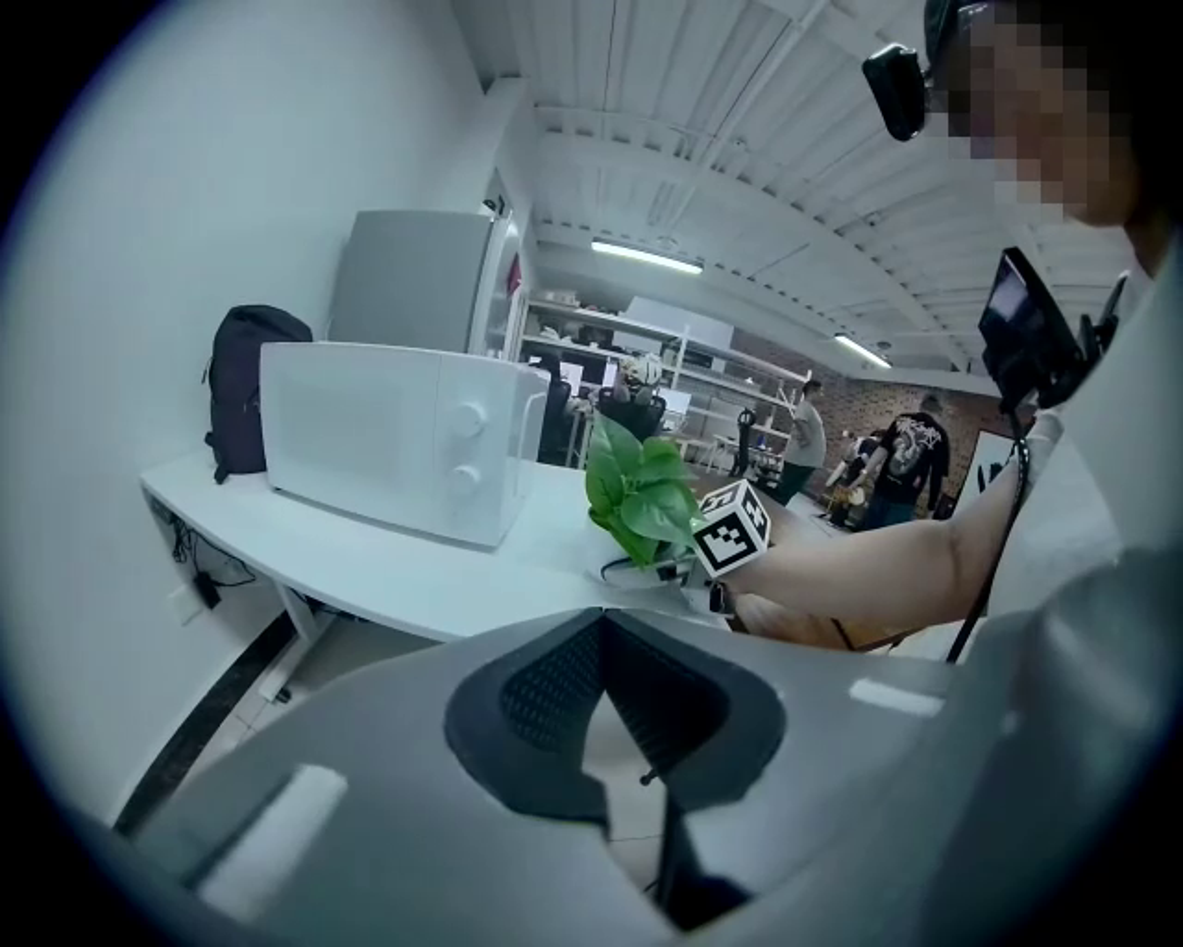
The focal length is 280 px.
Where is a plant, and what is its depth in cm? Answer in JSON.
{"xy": [638, 494], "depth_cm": 27.9}
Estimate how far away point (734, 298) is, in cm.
337.5
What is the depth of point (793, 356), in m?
3.88
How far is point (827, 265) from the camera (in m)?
2.01
